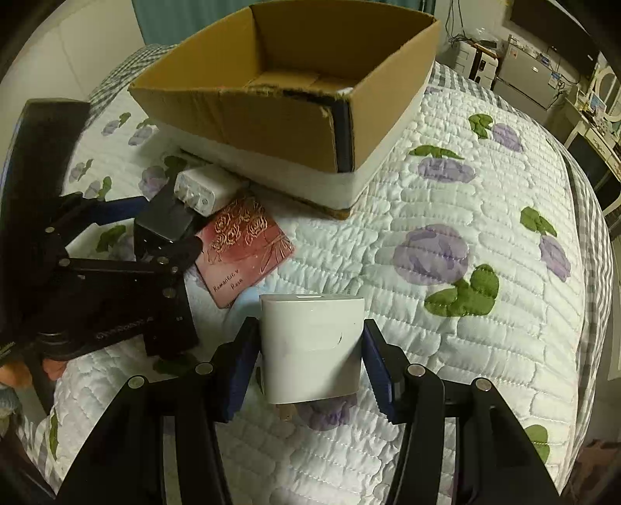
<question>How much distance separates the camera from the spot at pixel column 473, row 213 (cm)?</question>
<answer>Roughly 13.3 cm from the viewpoint.</answer>
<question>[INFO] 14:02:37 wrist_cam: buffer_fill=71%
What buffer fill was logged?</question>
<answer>The logged buffer fill was 71%.</answer>
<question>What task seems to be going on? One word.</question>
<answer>Packing</answer>
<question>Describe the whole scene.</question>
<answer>Black gripper jaws are around a white, rounded block above a white quilted cover with purple flowers and green leaves. An open cardboard box, a smaller white adapter and a reddish packet sit nearby, with another black gripper on the left. Furniture and a dark screen are visible in the background.</answer>
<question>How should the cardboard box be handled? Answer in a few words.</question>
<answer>Gently, without crushing its sides.</answer>
